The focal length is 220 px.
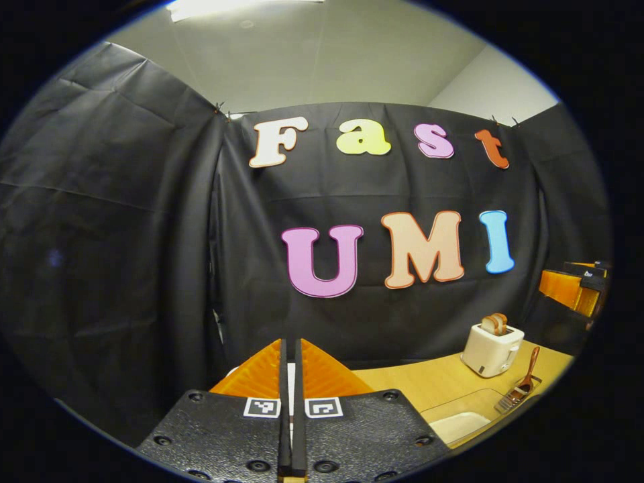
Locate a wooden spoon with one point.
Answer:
[527, 380]

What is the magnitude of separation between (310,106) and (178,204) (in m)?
0.812

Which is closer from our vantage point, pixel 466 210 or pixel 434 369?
pixel 434 369

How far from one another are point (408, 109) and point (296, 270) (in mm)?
1004

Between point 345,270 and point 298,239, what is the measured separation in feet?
0.693

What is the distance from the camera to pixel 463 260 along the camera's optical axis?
704 mm

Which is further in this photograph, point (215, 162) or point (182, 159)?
point (215, 162)

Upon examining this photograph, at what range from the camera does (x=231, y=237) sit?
0.749m

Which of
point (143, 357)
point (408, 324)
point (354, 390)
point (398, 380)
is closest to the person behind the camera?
point (354, 390)

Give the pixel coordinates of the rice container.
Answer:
(457, 424)

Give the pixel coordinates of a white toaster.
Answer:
[491,347]

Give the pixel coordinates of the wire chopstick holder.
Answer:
(508, 400)

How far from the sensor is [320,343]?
693 millimetres

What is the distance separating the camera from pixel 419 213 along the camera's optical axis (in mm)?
729

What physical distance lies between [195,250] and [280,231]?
327 mm

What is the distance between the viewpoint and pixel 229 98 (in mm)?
892

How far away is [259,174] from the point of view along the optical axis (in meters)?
0.843

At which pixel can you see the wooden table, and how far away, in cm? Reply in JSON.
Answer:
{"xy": [413, 386], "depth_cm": 45.3}

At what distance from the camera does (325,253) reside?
2.493ft

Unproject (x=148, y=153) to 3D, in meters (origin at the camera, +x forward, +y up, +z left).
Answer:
(0.427, 0.307, 0.499)

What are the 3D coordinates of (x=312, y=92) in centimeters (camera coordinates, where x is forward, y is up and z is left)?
(112.3, 114.8, 1.3)

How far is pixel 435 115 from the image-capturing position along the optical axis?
78.2cm
